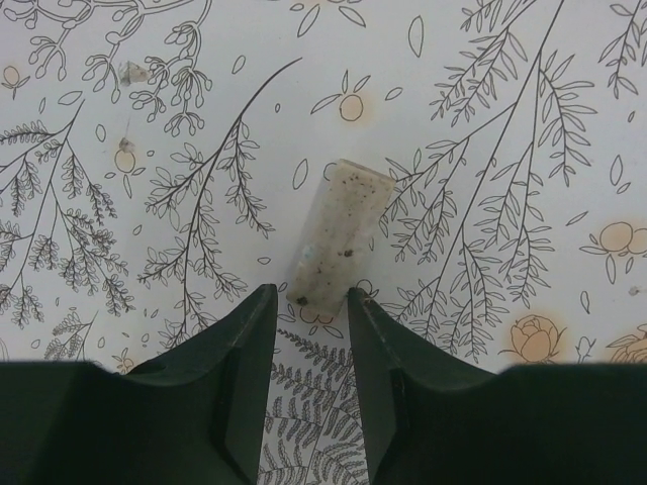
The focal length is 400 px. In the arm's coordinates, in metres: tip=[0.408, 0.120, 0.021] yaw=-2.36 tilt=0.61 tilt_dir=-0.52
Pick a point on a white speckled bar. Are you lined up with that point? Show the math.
White speckled bar: pixel (349, 209)
Spot straight below the gripper: (312, 292)
Offset right in the image ≈ 0.013 m
Offset up in the image ≈ 0.033 m
Image right, in the arm's axes = (cos(yaw), sin(yaw)) = (cos(-2.36), sin(-2.36)) = (-0.710, -0.704)
Image up, in the arm's axes = (-sin(yaw), cos(yaw)) = (0.704, -0.710)
Move = offset right × image right + offset up × image up = 0.013 × (-0.710, -0.704) + 0.033 × (0.704, -0.710) = (0.014, -0.033) m
Goal = tip + move = (0.408, 0.120) + (0.014, -0.033) = (0.422, 0.087) m
Distance to move = √(0.014² + (-0.033)²) = 0.036 m
Lined up (within 0.02 m)? 0.036 ≥ 0.02, so no
